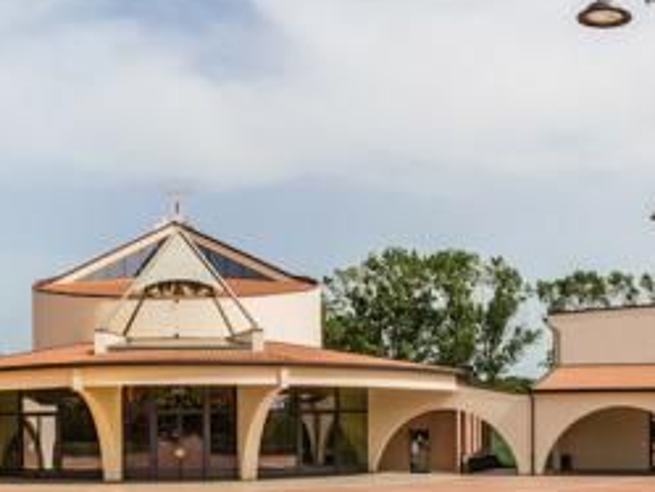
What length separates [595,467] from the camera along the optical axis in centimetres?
4835

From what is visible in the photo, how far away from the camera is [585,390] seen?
45336mm

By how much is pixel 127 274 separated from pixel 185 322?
621cm

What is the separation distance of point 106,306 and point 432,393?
1219 cm

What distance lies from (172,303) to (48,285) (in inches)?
237

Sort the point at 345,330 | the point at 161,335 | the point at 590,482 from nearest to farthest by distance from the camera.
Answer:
the point at 590,482 < the point at 161,335 < the point at 345,330

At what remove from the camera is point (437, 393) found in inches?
1828

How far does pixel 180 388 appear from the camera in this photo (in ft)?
141

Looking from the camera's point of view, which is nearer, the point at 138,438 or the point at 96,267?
the point at 138,438

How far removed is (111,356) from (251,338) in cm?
409

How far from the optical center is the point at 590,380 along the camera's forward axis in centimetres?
4721

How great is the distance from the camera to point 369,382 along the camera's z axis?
4356 centimetres

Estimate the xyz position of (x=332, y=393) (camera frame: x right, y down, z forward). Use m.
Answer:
(0.21, 4.70, 46.58)

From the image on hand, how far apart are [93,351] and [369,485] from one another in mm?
10065

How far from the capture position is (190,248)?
46582 mm

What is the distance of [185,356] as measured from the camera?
41807mm

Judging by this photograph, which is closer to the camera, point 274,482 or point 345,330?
point 274,482

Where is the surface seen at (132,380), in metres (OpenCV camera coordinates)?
(-5.24, 3.70, 41.12)

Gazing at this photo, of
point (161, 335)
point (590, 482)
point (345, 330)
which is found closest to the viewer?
point (590, 482)

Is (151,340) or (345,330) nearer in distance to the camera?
(151,340)

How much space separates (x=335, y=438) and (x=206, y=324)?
20.5 ft

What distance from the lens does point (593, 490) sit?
36384 mm
